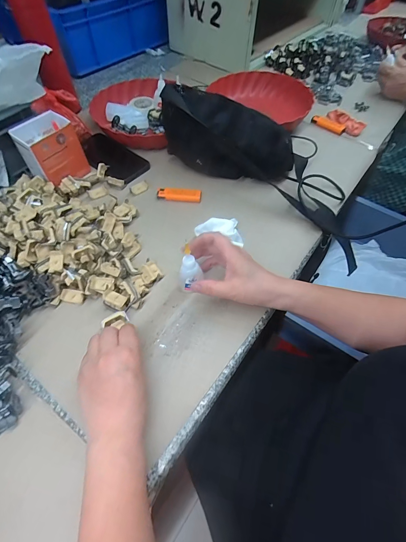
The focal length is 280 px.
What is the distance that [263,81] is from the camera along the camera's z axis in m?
0.683

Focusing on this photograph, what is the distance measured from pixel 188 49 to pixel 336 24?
2.094ft

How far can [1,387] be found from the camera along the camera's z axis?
32.1cm

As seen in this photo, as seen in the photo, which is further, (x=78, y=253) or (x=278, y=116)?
(x=278, y=116)

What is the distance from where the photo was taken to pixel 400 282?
0.732 metres

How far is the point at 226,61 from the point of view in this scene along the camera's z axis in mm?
898

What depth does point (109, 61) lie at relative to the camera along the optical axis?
83.7 cm

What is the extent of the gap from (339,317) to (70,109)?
0.671 meters

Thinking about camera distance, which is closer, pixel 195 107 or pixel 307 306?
pixel 307 306

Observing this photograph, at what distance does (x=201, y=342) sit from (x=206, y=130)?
34.8 centimetres

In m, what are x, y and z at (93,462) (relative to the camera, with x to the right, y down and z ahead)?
(-0.096, 0.168, 0.250)

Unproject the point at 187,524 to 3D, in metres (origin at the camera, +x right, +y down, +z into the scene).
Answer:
(-0.040, 0.674, 0.758)

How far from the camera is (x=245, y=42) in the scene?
0.785 m

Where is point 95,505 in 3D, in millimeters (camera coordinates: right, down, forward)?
(-86, 188, 228)

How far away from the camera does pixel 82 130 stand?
603mm

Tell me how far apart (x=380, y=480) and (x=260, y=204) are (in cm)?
41.4

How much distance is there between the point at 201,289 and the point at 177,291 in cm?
5.8

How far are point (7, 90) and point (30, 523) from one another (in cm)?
56.5

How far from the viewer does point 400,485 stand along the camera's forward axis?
0.581 feet

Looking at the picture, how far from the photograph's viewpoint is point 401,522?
0.162m

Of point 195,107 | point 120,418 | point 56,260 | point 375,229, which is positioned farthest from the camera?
point 375,229

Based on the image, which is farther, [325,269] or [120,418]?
[325,269]

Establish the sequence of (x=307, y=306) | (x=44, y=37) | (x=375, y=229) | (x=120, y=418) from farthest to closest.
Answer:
(x=375, y=229) → (x=44, y=37) → (x=307, y=306) → (x=120, y=418)
